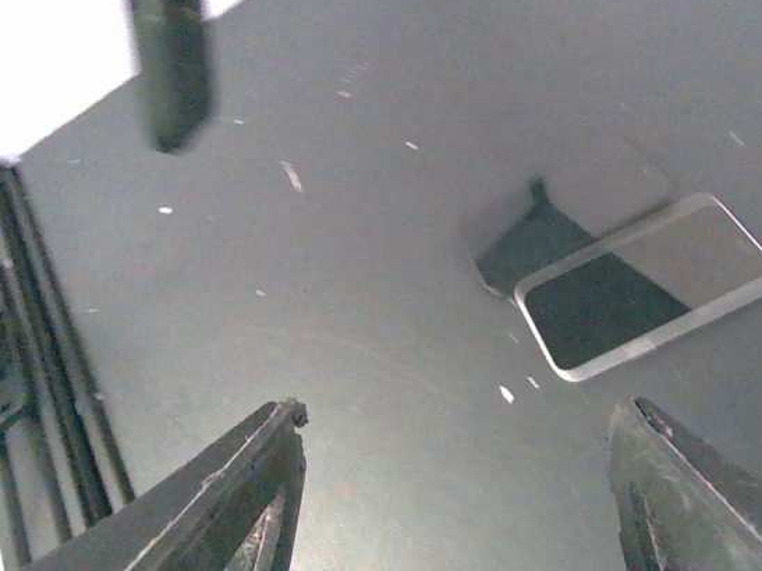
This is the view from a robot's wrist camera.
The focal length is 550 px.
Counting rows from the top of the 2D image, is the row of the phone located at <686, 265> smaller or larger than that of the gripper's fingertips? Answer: smaller
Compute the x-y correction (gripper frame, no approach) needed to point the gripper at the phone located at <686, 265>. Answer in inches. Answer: right: 5.8, down: 3.6
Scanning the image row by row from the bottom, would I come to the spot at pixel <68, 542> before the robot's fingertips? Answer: yes
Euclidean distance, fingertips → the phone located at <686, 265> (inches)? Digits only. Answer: 11.3
